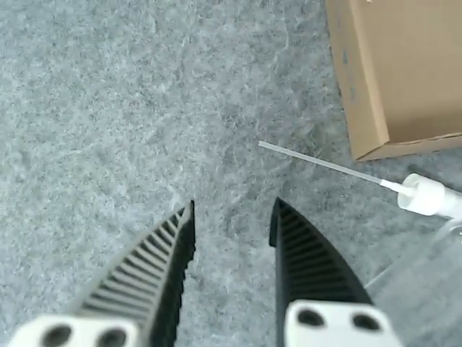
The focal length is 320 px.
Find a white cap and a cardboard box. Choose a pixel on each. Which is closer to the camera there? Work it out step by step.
White cap: pixel (432, 199), depth ≈ 19.3 cm
Cardboard box: pixel (397, 48), depth ≈ 22.1 cm
Compare the depths: 19.3 < 22.1
Answer: white cap
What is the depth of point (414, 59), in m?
0.219
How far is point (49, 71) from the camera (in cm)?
25.5
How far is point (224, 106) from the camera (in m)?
0.231
